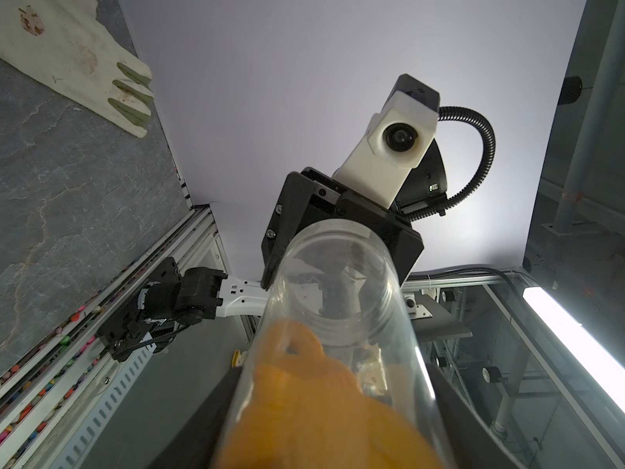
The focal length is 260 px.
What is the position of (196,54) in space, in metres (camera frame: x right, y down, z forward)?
(-0.248, -0.363, 0.574)

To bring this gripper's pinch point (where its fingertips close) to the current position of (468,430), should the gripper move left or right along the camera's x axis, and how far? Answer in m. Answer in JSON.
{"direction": "right", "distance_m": 0.034}

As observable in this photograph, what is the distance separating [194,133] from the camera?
653 millimetres

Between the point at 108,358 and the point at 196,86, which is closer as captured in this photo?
the point at 108,358

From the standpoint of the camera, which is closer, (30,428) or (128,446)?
(30,428)

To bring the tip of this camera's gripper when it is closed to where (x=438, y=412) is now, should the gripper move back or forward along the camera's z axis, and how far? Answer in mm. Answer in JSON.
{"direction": "back", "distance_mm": 24}

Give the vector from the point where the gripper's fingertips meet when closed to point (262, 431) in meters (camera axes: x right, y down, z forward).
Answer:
(-0.017, -0.005, -0.031)

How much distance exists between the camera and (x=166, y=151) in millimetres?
598

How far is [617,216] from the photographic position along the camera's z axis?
168.1cm

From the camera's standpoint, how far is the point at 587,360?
508mm

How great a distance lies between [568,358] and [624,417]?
123 millimetres

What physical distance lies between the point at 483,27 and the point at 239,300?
71.2 cm

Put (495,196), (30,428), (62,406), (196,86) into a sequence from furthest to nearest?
(495,196) > (196,86) > (62,406) > (30,428)

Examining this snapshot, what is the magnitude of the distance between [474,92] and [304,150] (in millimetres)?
416

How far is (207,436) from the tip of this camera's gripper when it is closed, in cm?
4.3

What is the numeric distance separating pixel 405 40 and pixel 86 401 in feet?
2.670

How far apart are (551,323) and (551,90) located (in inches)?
20.00

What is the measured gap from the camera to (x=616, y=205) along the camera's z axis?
5.722 ft

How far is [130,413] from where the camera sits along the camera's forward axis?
454 mm

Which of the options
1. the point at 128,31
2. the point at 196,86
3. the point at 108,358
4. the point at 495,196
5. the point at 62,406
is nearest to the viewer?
the point at 62,406

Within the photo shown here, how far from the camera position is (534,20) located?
1.708 ft

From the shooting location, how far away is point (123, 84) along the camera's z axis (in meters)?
0.474

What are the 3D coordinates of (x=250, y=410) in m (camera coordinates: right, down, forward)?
(-0.016, 0.042, 0.069)

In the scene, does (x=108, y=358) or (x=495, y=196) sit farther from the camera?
(x=495, y=196)

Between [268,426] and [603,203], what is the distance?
9.149ft

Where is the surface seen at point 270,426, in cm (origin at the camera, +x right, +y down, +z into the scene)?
(-1.0, 4.4, 6.5)

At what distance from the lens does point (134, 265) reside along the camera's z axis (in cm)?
48.5
